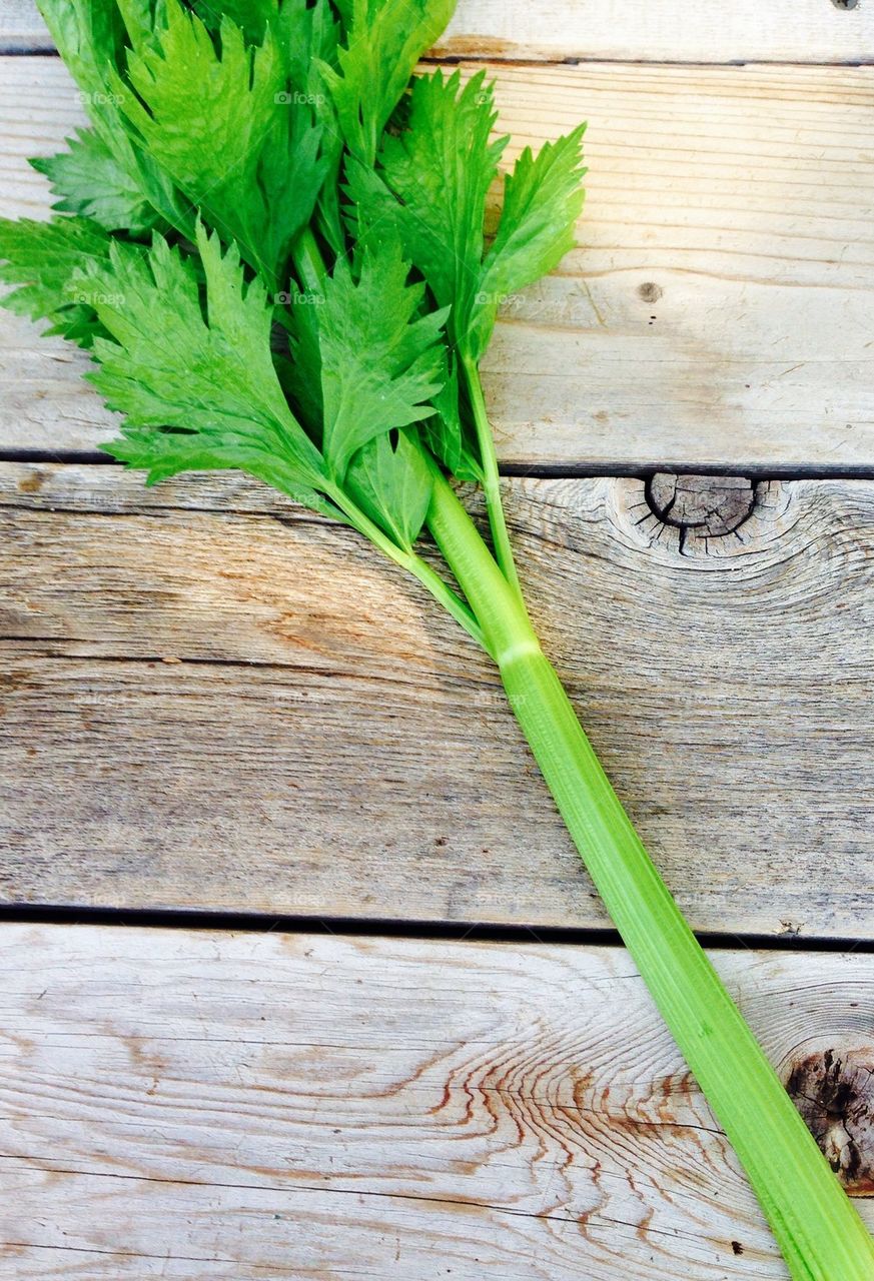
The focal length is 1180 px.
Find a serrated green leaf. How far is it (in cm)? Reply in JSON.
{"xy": [195, 368], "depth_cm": 35.0}
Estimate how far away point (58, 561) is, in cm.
40.0
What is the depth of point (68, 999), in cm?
38.6
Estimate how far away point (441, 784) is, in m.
0.389
